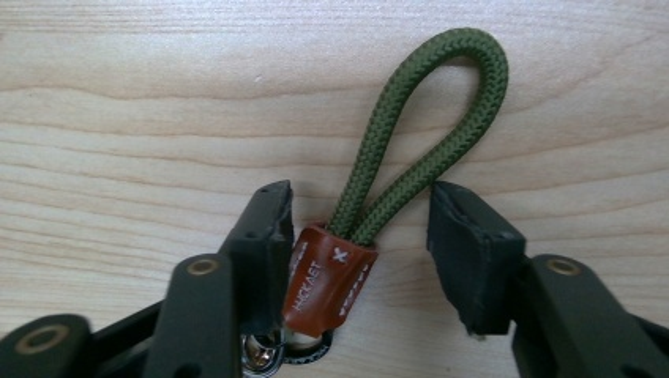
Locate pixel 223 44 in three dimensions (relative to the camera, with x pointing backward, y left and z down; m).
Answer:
(-0.102, 0.033, -0.043)

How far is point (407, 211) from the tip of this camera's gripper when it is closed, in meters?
0.015

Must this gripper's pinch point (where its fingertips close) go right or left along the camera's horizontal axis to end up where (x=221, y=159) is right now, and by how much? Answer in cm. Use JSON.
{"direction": "left", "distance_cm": 4.5}

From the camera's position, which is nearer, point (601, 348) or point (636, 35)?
point (601, 348)

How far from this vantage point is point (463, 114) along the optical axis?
0.098m

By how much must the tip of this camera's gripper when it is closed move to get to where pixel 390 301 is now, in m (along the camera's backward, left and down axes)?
(-0.005, -0.011, 0.032)

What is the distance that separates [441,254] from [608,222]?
5.8 cm

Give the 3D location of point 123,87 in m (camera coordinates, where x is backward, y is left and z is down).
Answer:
(-0.109, 0.067, -0.033)

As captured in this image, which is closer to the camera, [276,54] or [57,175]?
[276,54]

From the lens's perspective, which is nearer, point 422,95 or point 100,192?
point 422,95

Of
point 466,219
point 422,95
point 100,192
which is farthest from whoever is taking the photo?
point 100,192

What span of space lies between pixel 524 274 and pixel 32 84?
0.154m

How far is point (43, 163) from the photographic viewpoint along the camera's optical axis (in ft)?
0.398

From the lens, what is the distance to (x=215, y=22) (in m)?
0.100

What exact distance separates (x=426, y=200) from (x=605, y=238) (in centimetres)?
5.4

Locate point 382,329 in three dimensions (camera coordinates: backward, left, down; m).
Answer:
(-0.121, -0.017, 0.050)

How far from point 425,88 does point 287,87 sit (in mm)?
40

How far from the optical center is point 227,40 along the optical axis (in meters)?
0.101

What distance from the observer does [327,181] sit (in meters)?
0.109

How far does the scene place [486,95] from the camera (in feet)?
0.292

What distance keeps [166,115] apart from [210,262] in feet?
0.208

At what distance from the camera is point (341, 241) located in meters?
0.101

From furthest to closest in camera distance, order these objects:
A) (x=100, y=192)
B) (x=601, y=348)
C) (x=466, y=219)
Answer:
1. (x=100, y=192)
2. (x=466, y=219)
3. (x=601, y=348)

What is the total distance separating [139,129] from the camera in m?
0.113

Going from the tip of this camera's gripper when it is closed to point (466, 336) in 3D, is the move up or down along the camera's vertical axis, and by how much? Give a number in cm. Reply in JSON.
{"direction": "down", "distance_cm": 4.4}

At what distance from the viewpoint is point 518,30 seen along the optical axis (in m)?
0.090

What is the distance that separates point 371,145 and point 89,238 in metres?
0.113
